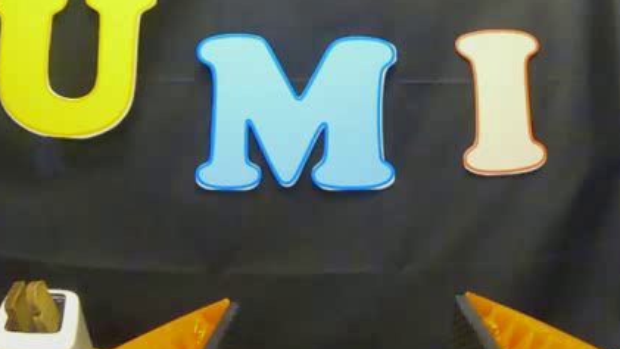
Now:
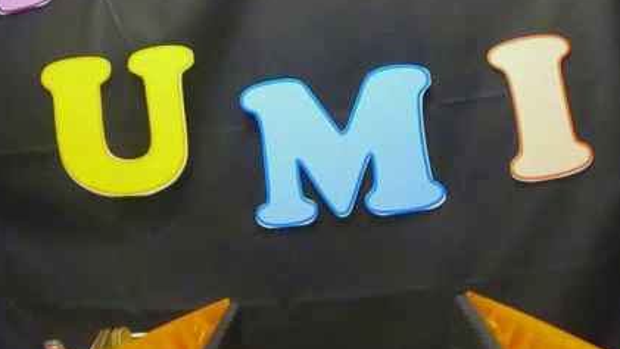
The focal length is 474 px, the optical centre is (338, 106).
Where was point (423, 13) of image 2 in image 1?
out of view
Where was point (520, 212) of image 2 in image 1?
[467, 205]
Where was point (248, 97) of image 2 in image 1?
[206, 48]
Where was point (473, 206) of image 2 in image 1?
[421, 192]
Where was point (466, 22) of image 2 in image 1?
[439, 6]
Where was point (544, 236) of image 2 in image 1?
[488, 232]
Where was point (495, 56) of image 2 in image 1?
[463, 44]
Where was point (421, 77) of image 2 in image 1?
[387, 53]
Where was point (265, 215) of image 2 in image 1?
[205, 175]
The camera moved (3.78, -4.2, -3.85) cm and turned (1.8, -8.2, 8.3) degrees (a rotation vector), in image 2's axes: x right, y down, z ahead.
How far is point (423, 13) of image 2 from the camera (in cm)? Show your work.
Same point in image 1: out of view, so can't triangulate
Depth by eye ≈ 87.7 cm
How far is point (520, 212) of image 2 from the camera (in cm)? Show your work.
Same point in image 1: (467, 205)
Lens distortion: too large to triangulate
Depth by eye ≈ 80.0 cm
